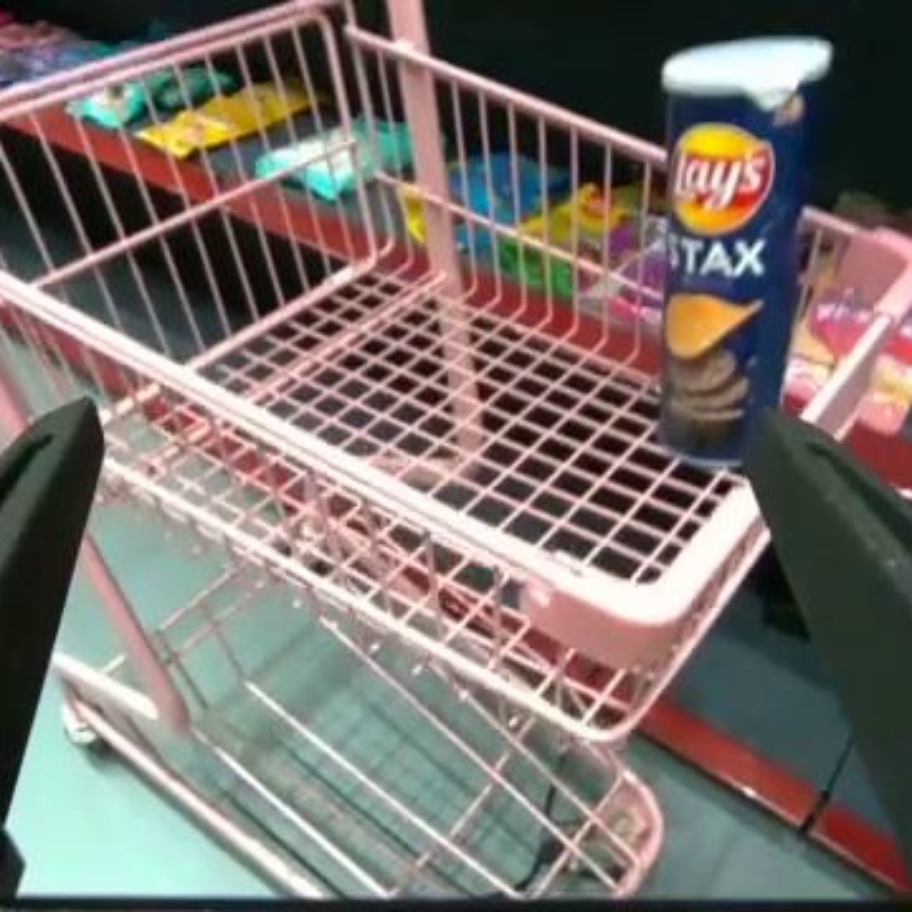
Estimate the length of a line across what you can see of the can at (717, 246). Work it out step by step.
Real size: about 6.1 cm
Opposite edges: (666, 239), (799, 258)
Apparent size = sqrt((799 - 666)^2 + (258 - 239)^2) = 134 px
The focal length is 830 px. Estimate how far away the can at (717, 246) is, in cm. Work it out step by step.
Distance = focal length * real size / apparent size = 830 * 6.1 / 134 = 37.8 cm
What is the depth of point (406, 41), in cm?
58.1
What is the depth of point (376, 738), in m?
0.950
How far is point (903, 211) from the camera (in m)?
0.789
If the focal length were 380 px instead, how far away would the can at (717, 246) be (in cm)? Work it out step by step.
Distance = focal length * real size / apparent size = 380 * 6.1 / 134 = 17.3 cm
